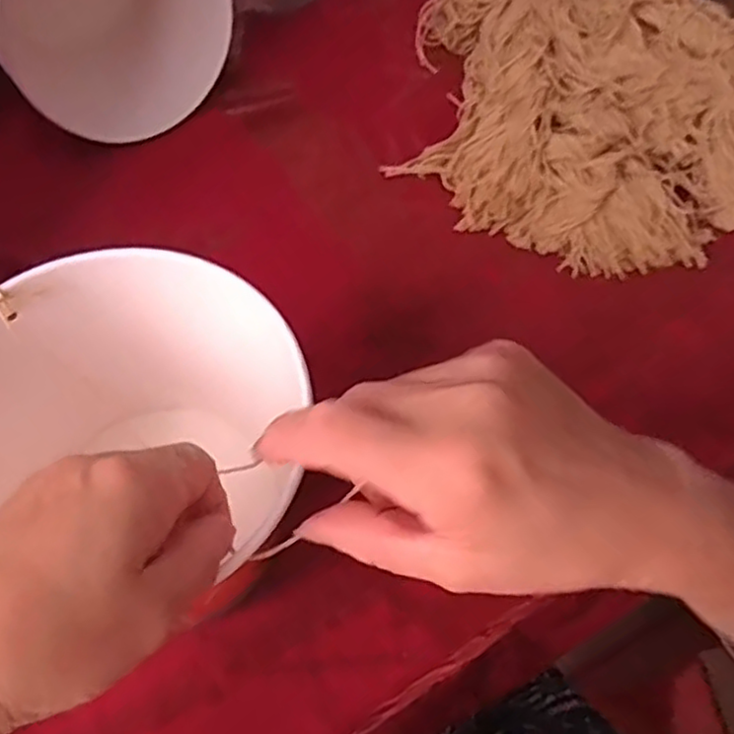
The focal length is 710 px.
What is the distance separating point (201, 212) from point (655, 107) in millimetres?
331

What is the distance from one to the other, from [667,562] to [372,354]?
0.950 ft

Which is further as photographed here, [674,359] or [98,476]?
[674,359]

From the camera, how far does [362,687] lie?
0.35m

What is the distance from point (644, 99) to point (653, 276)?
127 mm

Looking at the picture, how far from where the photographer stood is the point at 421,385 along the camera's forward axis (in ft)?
0.78

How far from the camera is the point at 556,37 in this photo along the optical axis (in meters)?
0.53

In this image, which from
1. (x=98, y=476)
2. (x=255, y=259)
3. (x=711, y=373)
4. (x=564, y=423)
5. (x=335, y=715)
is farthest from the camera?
(x=255, y=259)

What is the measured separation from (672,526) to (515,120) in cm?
35.3

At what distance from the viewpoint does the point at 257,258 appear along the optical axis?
0.53 m

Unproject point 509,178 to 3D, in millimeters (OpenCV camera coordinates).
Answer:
(96, -127, 507)

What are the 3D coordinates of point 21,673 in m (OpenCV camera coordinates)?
(-0.093, 0.082, 0.176)

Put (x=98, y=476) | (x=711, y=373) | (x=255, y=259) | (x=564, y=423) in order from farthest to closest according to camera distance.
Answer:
(x=255, y=259) > (x=711, y=373) > (x=564, y=423) > (x=98, y=476)

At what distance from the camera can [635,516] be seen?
0.753 ft

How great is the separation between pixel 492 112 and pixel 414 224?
9.5cm

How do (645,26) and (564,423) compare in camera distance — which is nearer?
(564,423)

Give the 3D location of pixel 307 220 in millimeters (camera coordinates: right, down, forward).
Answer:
(-46, -106, 532)

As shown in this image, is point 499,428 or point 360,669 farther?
point 360,669

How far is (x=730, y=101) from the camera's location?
532mm

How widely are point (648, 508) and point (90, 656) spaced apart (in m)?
0.18

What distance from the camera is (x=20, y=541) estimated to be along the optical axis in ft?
0.62

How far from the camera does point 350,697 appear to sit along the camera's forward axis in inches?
13.81

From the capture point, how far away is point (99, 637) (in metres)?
0.19
